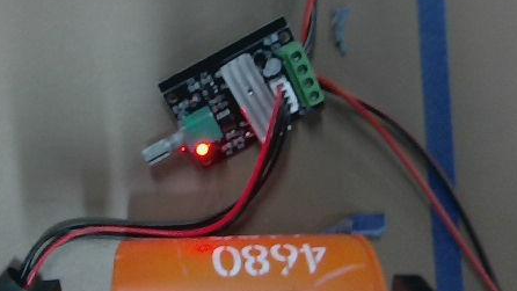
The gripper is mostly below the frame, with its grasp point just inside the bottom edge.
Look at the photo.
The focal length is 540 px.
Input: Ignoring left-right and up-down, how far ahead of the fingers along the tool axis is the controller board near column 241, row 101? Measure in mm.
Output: 29 millimetres
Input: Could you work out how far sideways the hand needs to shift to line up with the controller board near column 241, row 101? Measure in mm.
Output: 8 millimetres to the right
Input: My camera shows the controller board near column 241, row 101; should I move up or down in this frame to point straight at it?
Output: Up
